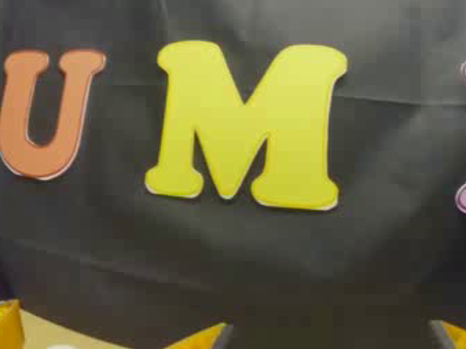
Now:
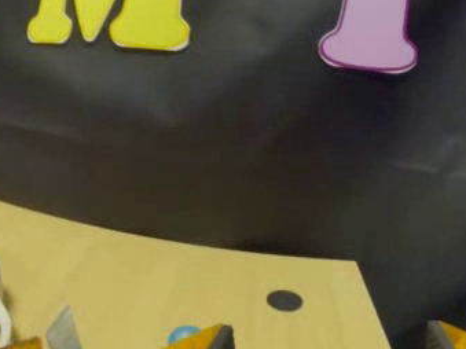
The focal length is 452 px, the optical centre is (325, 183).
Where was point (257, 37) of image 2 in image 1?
[402, 196]
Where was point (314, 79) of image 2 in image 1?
[450, 226]
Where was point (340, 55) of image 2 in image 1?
out of view
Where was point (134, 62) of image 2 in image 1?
[277, 218]
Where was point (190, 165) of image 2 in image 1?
[345, 311]
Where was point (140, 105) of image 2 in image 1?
[294, 256]
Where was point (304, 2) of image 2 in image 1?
[440, 160]
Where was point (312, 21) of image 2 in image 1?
[448, 177]
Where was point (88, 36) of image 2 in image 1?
[225, 193]
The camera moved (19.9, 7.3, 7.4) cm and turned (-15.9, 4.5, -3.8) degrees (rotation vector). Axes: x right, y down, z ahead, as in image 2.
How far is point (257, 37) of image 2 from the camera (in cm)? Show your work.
In image 1: (402, 196)
Lens distortion: too large to triangulate
Estimated depth ≈ 70.6 cm
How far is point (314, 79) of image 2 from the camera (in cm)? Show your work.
In image 1: (450, 226)
Lens distortion: too large to triangulate
Estimated depth ≈ 73.7 cm
